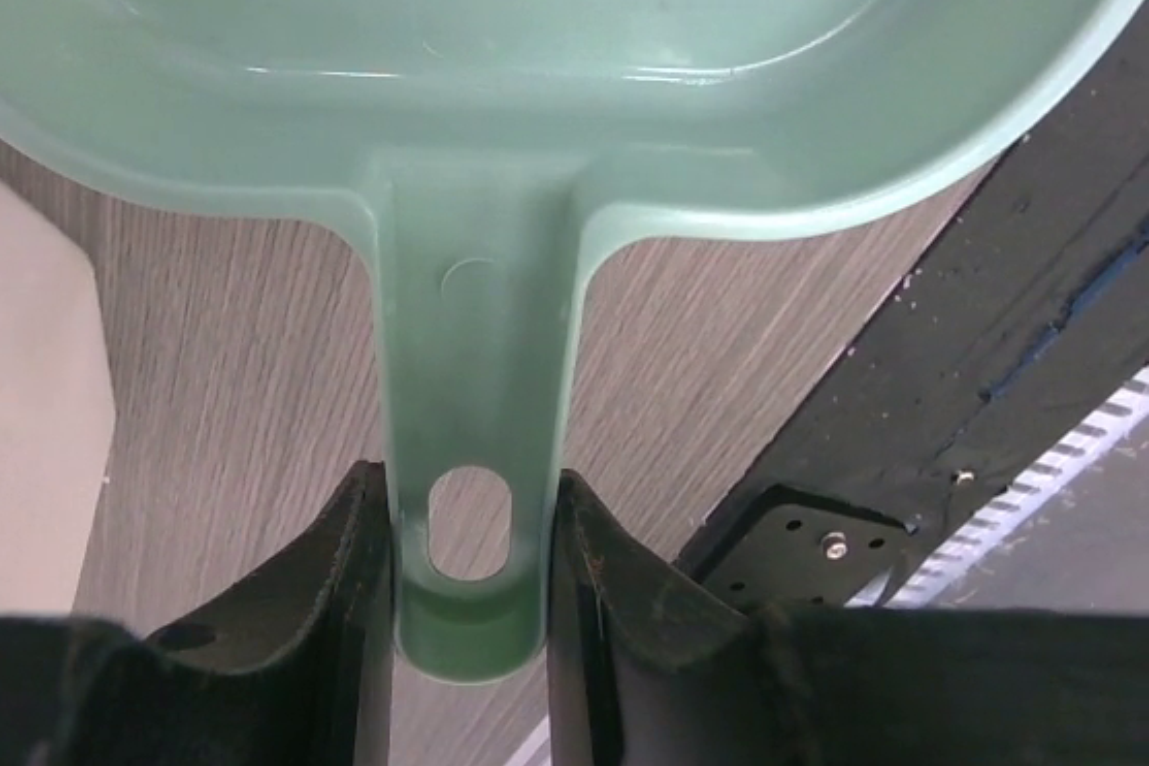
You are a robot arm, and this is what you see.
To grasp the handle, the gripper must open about 1.0 inches.
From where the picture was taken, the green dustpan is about 4.4 inches away.
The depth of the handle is 4.1 inches.
